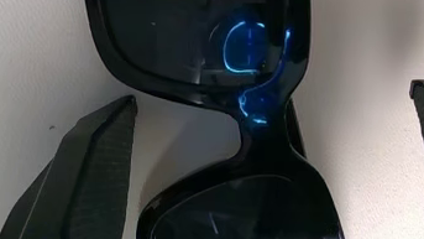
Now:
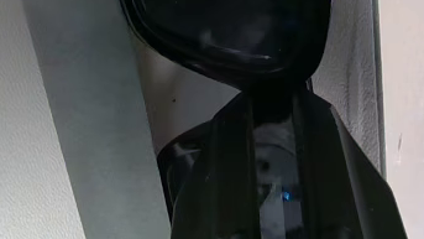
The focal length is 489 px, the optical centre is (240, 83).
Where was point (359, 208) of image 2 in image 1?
on the gripper
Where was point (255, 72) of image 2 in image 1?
moved
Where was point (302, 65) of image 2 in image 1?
moved
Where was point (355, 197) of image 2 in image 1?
on the gripper
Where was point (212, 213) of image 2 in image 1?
on the gripper
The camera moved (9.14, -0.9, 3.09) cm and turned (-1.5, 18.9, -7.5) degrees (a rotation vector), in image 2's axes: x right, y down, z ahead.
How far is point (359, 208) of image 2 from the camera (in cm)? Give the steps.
In image 1: it moves with the camera, so can't triangulate
Estimated depth ≈ 8.7 cm
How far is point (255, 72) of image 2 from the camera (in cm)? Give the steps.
In image 1: it moved, so can't triangulate
Estimated depth ≈ 11.9 cm
